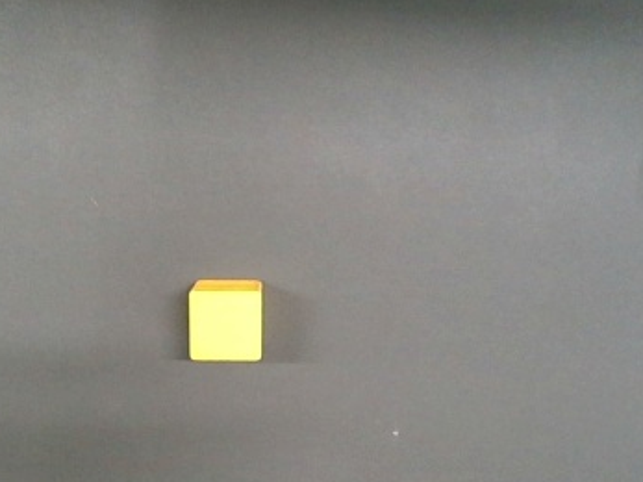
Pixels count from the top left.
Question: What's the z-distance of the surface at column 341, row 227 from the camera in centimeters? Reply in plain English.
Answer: From the lens, the surface at column 341, row 227 is about 54.8 cm away.

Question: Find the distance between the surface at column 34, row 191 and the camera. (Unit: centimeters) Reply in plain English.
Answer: The distance from the camera to the surface at column 34, row 191 is 52.4 cm.

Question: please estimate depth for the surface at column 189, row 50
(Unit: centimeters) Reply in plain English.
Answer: The camera sees the surface at column 189, row 50 at a depth of 52.7 cm.

